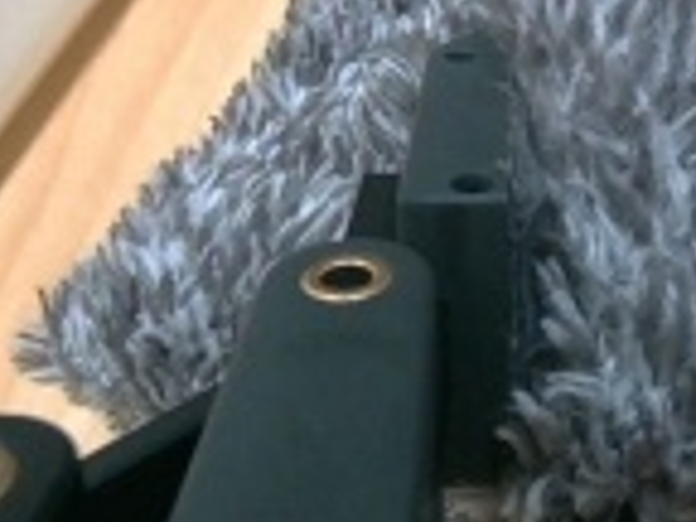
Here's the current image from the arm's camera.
Which one is deeper in the image, the spot at pixel (79,239) or the spot at pixel (181,219)?
Answer:
The spot at pixel (79,239)
how far is the spot at pixel (181,219) from the spot at pixel (485,36) in real life
Write numbers in words.
Answer:
Four centimetres
Seen from the camera, which is farther off, the spot at pixel (321,190) or the spot at pixel (471,403)?
Answer:
The spot at pixel (321,190)
Estimate the distance from the camera to the spot at pixel (466,466). Write numbers in words.
Answer:
Nine centimetres
need distance the spot at pixel (321,190) to the spot at pixel (466,466)
Write numbers in words.
Answer:
Three centimetres
